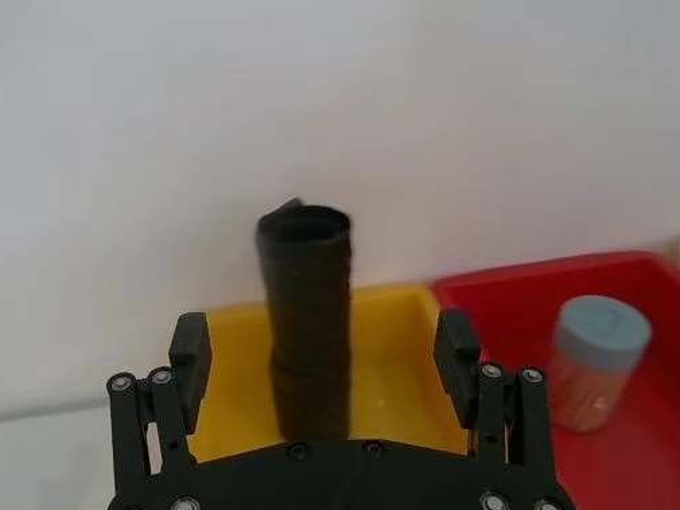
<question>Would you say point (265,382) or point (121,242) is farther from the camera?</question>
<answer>point (265,382)</answer>
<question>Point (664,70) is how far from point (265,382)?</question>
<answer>347mm</answer>
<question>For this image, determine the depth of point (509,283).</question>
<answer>404mm</answer>
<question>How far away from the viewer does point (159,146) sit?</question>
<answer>304mm</answer>
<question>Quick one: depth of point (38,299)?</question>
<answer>345mm</answer>
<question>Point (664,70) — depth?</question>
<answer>354mm</answer>
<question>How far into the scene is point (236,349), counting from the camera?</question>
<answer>389mm</answer>
